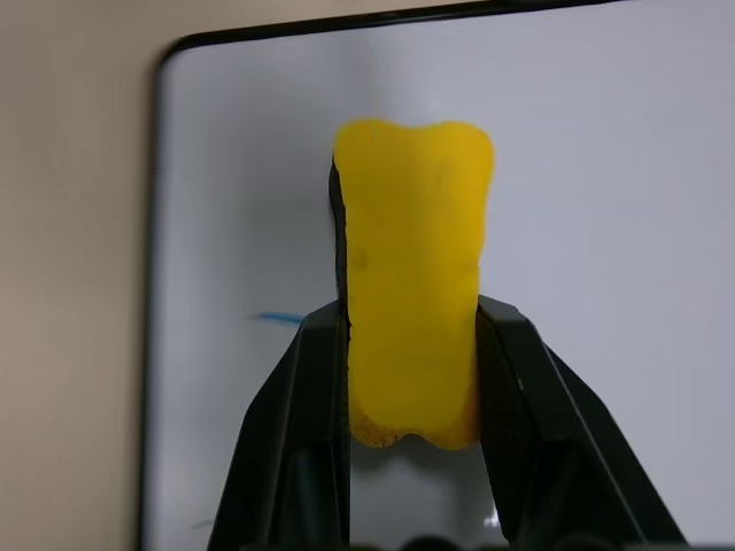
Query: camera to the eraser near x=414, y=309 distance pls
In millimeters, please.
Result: The eraser near x=414, y=309 sits about 86 mm away.
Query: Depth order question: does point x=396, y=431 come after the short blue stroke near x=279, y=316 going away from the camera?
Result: nope
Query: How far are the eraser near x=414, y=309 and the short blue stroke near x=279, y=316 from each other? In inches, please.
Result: Estimated: 1.4 in.
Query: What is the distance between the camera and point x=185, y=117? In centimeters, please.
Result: Maybe 11.9 cm.
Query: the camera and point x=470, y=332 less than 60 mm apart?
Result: nope
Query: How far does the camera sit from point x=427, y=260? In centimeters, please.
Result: About 8.8 cm.
